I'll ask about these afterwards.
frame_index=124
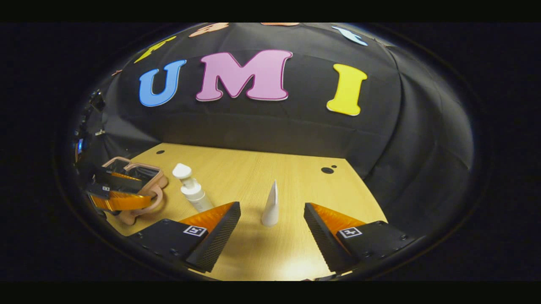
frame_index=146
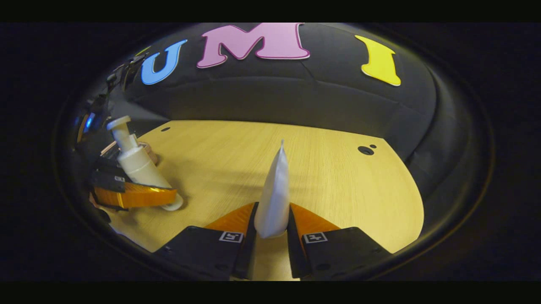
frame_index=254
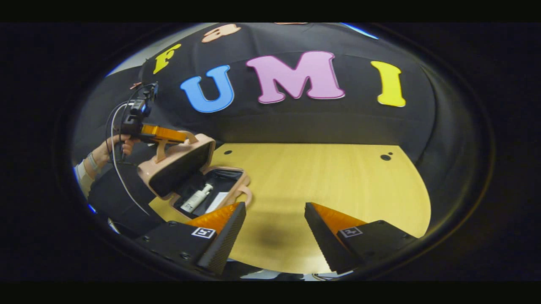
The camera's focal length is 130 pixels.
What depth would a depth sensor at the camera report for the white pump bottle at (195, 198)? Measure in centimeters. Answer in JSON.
{"estimate_cm": 38.8}

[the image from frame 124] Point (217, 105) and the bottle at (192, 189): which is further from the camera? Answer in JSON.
{"estimate": "point (217, 105)"}

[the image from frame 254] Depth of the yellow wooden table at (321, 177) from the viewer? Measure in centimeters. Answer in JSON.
{"estimate_cm": 44.1}

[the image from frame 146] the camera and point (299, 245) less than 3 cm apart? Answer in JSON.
{"estimate": false}

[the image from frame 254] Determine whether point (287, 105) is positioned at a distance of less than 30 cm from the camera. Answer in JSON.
{"estimate": false}

